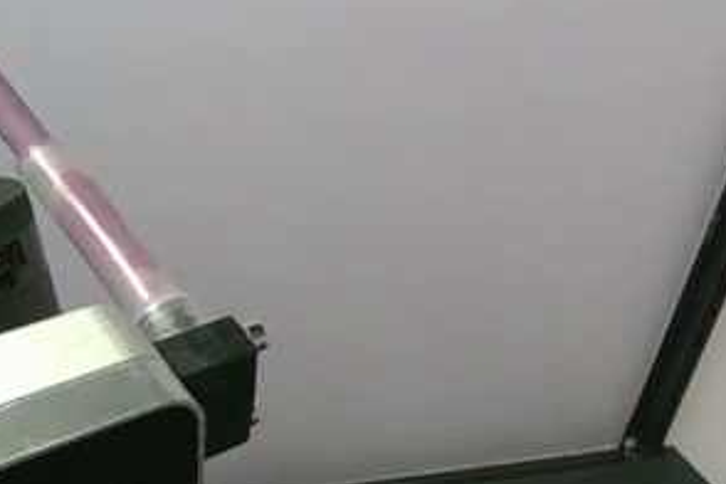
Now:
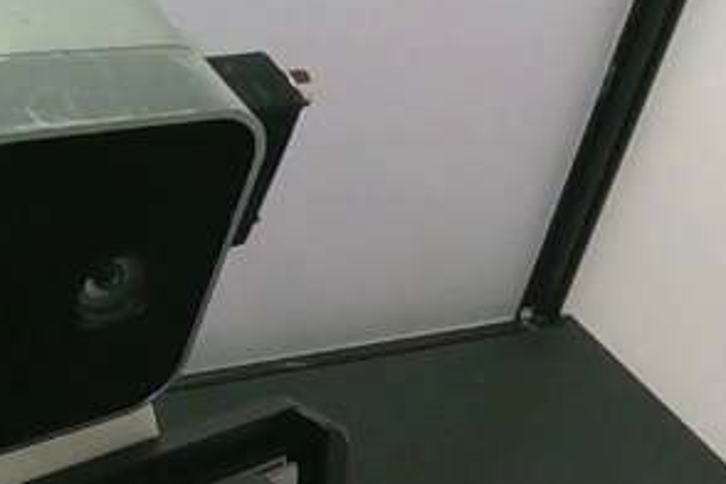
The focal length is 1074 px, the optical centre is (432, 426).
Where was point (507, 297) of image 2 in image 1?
[611, 427]
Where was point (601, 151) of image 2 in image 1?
[701, 294]
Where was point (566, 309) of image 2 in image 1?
[668, 441]
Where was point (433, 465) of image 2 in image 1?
out of view
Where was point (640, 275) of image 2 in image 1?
out of view
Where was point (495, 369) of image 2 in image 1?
out of view
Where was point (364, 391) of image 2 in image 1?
out of view
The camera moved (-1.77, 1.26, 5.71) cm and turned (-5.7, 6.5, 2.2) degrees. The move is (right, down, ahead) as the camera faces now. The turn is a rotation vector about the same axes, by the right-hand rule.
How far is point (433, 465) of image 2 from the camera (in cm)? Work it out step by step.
In image 1: out of view, so can't triangulate
Depth ≈ 77.0 cm
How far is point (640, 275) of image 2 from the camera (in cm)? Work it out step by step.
In image 1: out of view, so can't triangulate
Depth ≈ 92.6 cm
